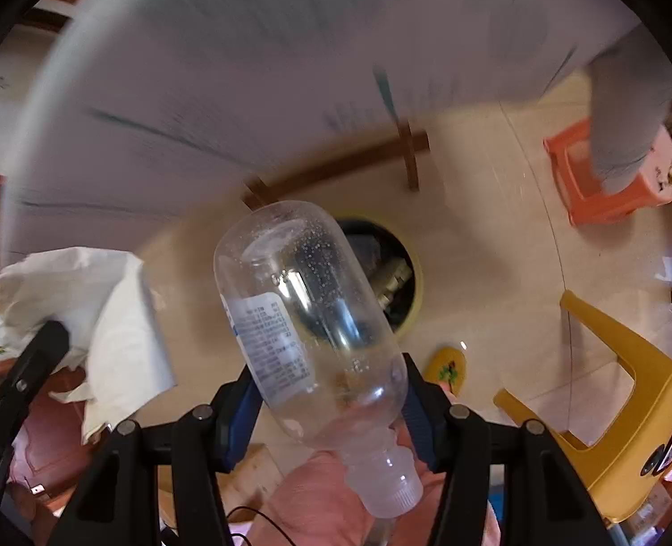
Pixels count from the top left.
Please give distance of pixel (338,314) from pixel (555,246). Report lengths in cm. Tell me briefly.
Measured in 3D, the distance from pixel (338,314) to pixel (555,246) is 74 cm.

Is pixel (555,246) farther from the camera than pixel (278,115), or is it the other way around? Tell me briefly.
For pixel (555,246) versus pixel (278,115), the deeper object is pixel (555,246).

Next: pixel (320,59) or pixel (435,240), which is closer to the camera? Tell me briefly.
Out of pixel (320,59) and pixel (435,240), closest to the camera is pixel (320,59).

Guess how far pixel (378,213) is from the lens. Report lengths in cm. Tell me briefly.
The distance from the camera to pixel (378,213) is 66 cm.

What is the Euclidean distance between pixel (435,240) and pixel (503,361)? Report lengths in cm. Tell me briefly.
The vector from pixel (435,240) to pixel (503,361) has a length of 37 cm.

